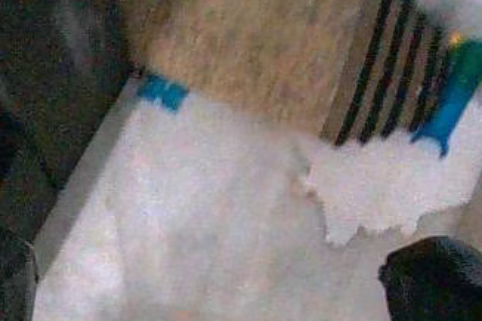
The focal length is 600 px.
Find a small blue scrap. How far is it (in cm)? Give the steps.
Pixel: (160, 89)
Edges: (142, 84), (182, 102)
Span in the image = √((182 - 142)² + (102 - 84)²) = 44 px
Physical span ≈ 5.8 cm
Distance from the camera = focal length × physical span / span in the image = 600 × 5.8 / 44 = 79.1 cm
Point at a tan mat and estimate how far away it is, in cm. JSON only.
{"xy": [259, 31], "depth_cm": 72.3}
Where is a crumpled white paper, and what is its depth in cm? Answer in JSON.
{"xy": [388, 172], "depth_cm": 74.7}
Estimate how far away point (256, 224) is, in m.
0.74
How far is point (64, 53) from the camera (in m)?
0.58
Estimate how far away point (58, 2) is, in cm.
51.8
